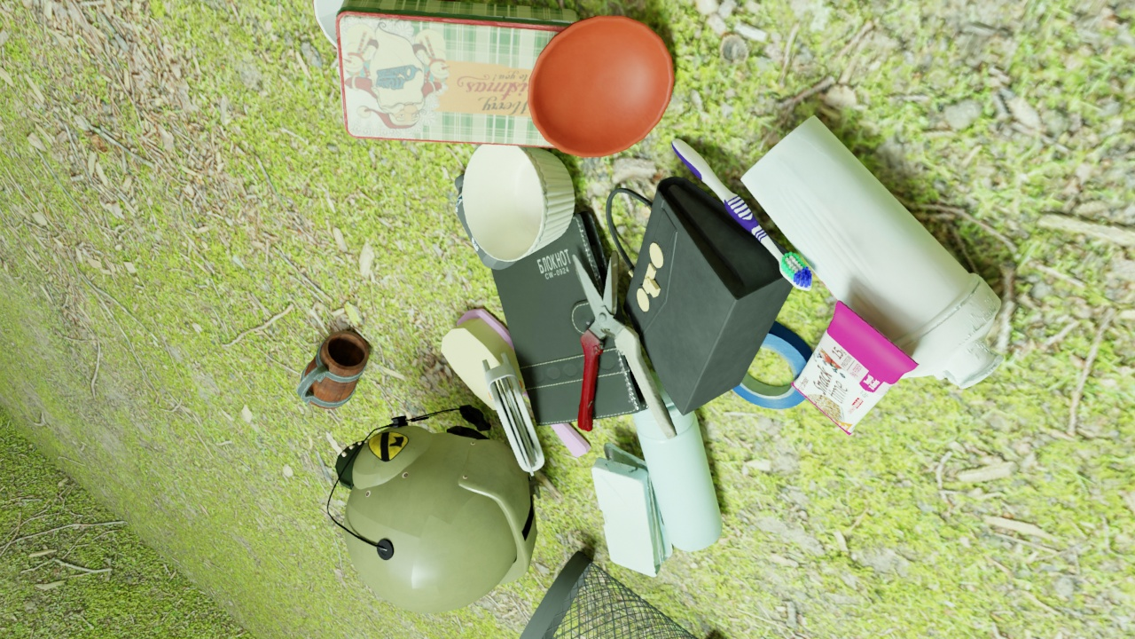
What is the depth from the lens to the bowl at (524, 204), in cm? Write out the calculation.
Edge pixels: (515, 145), (515, 262)
True size across the line of sight ≈ 11.2 cm
Size in the image = 262 - 145 = 117 px
Focal length ≈ 810 px
Depth = focal length * true size / size in the image = 810 * 11.2 / 117 = 77.5 cm
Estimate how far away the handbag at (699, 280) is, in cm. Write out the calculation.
Edge pixels: (616, 188), (716, 398)
True size across the line of sight ≈ 20.9 cm
Size in the image = sqrt((716 - 616)^2 + (398 - 188)^2) = 233 px
Depth = focal length * true size / size in the image = 810 * 20.9 / 233 = 72.7 cm
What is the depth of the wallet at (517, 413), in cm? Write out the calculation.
Edge pixels: (500, 357), (538, 470)
True size across the line of sight ≈ 13.3 cm
Size in the image = sqrt((538 - 500)^2 + (470 - 357)^2) = 119 px
Depth = focal length * true size / size in the image = 810 * 13.3 / 119 = 90.5 cm
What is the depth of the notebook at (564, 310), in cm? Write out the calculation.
Edge pixels: (574, 215), (628, 414)
True size across the line of sight ≈ 21.7 cm
Size in the image = sqrt((628 - 574)^2 + (414 - 215)^2) = 206 px
Depth = focal length * true size / size in the image = 810 * 21.7 / 206 = 85.3 cm
